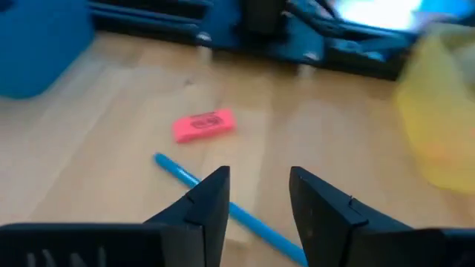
Q1. Moving sideways at a steady speed, the yellow bin at (436, 89) would exit the picture quickest by heading which way, left or right?
A1. right

Q2. If the image gets a direction arrow showing which way the pink eraser must move to reach the gripper, does it point left or right?
A2. right

Q3. Gripper shoves the pink eraser sideways, camera view: which way does it go, right or left?
A3. left

